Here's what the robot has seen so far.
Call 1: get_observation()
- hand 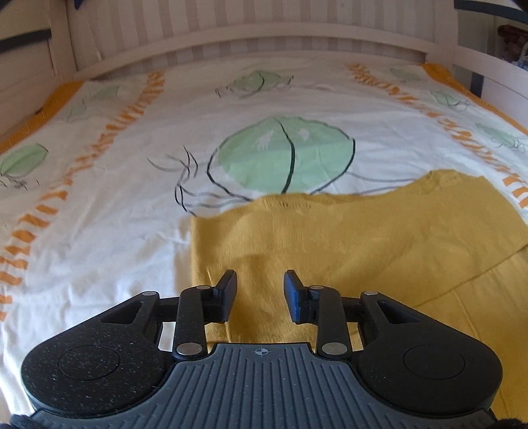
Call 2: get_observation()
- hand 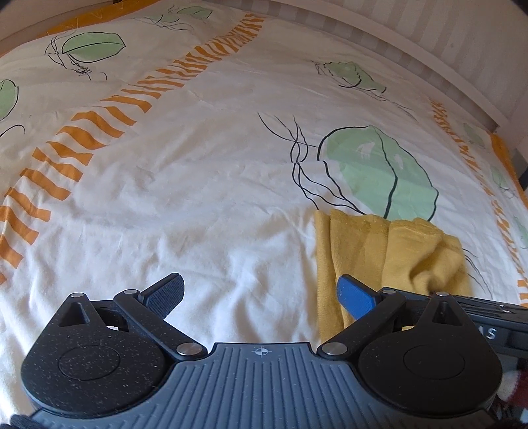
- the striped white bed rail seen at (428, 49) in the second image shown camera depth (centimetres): 68
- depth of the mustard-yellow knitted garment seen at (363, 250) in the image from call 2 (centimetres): 24
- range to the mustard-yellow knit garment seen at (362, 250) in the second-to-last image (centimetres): 20
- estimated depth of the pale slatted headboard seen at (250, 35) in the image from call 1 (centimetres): 81
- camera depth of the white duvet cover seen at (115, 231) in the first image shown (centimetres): 26
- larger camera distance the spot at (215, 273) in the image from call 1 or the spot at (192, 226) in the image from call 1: spot at (192, 226) in the image from call 1
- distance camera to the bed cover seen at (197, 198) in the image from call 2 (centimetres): 23
